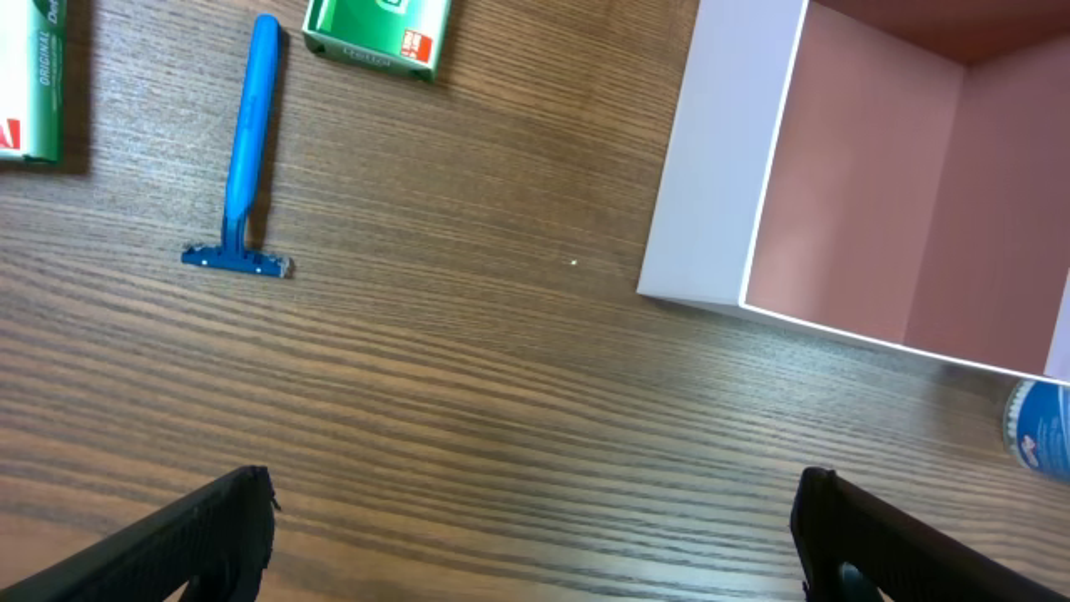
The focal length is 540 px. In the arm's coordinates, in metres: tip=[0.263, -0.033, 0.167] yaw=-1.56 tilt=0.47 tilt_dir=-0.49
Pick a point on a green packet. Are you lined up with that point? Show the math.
Green packet: pixel (42, 94)
Where the gripper would land: (447, 351)
Error right in the image ≈ -0.158 m
Error up in the image ≈ 0.108 m
Image right, in the arm's axes = (cos(yaw), sin(yaw)) = (cos(-1.56), sin(-1.56)) = (0.011, -1.000)
Image up, in the arm's axes = (-sin(yaw), cos(yaw)) = (1.000, 0.011)
Move = error right × image right + error up × image up = -0.158 × (0.011, -1.000) + 0.108 × (1.000, 0.011) = (0.106, 0.159) m
New position = tip + move = (0.263, -0.033) + (0.106, 0.159) = (0.369, 0.126) m
Length of the move = √(0.106² + 0.159²) = 0.191 m
Lined up (within 0.02 m)? 0.191 ≥ 0.02, so no
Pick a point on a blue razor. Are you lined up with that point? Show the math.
Blue razor: pixel (231, 258)
Where the gripper would land: (447, 351)
Error right in the image ≈ -0.095 m
Error up in the image ≈ 0.045 m
Image right, in the arm's axes = (cos(yaw), sin(yaw)) = (cos(-1.56), sin(-1.56)) = (0.011, -1.000)
Image up, in the arm's axes = (-sin(yaw), cos(yaw)) = (1.000, 0.011)
Move = error right × image right + error up × image up = -0.095 × (0.011, -1.000) + 0.045 × (1.000, 0.011) = (0.044, 0.095) m
New position = tip + move = (0.263, -0.033) + (0.044, 0.095) = (0.307, 0.062) m
Length of the move = √(0.044² + 0.095²) = 0.105 m
Lined up (within 0.02 m)? 0.105 ≥ 0.02, so no
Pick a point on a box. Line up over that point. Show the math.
Box: pixel (863, 209)
Where the gripper would land: (447, 351)
Error right in the image ≈ 0.251 m
Error up in the image ≈ 0.079 m
Image right, in the arm's axes = (cos(yaw), sin(yaw)) = (cos(-1.56), sin(-1.56)) = (0.011, -1.000)
Image up, in the arm's axes = (-sin(yaw), cos(yaw)) = (1.000, 0.011)
Move = error right × image right + error up × image up = 0.251 × (0.011, -1.000) + 0.079 × (1.000, 0.011) = (0.082, -0.250) m
New position = tip + move = (0.263, -0.033) + (0.082, -0.250) = (0.345, -0.283) m
Length of the move = √(0.082² + (-0.250)²) = 0.263 m
Lined up already (within 0.02 m)? 0.263 ≥ 0.02, so no
